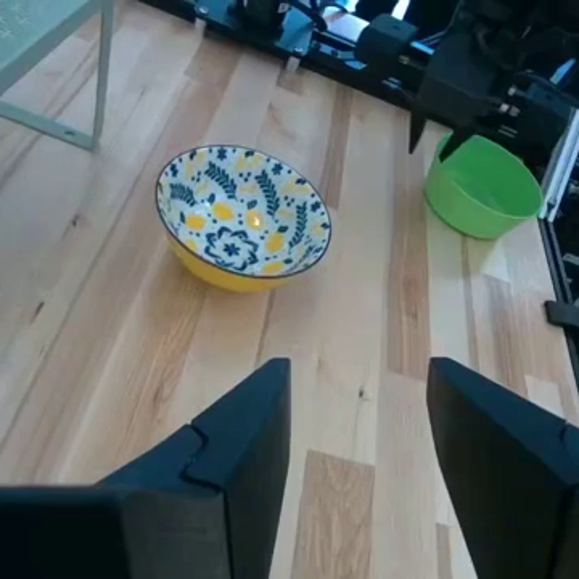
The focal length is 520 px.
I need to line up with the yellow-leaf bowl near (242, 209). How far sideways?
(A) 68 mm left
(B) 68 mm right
A
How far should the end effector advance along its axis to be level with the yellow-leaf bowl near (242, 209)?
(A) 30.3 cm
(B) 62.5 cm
A
